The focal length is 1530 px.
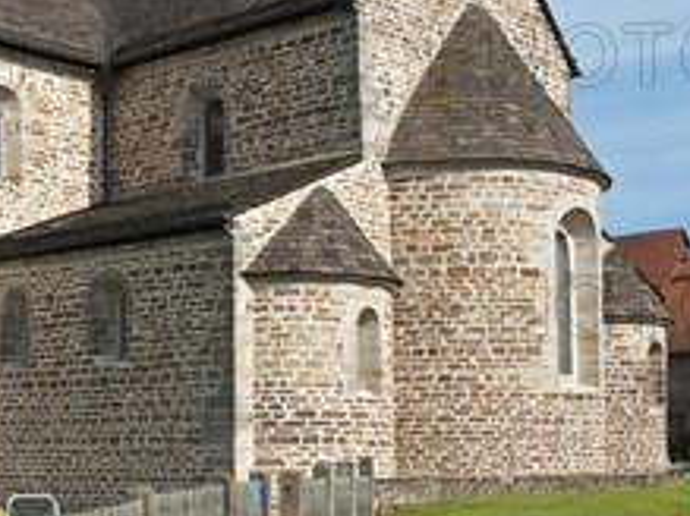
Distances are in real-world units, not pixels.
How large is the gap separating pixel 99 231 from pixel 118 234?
0.57m

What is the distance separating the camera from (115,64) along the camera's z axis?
31.8 m

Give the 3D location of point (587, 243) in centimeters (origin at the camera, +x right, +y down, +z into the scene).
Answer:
(432, -29, 2871)

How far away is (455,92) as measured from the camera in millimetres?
28563

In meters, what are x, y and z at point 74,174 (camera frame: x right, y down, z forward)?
(-5.55, -1.70, 31.10)

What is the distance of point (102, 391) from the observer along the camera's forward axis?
2610 centimetres

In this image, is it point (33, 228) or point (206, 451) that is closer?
point (206, 451)

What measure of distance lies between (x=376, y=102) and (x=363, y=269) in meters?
3.68

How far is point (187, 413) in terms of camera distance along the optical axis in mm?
24807

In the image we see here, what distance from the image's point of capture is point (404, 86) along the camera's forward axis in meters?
28.7

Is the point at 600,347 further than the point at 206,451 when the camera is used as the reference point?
Yes

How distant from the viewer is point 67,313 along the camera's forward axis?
2688 centimetres

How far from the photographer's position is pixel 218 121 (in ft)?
100

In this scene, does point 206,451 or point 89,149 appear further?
point 89,149

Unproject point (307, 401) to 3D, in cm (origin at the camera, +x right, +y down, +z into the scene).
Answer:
(-62, 227, 2480)

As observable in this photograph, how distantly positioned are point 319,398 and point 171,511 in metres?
9.45

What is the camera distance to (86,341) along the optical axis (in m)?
26.5

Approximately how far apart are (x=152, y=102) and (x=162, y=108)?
1.12ft

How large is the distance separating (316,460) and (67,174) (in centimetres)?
935

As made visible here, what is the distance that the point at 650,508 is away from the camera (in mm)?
24631

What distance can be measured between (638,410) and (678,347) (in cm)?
2733
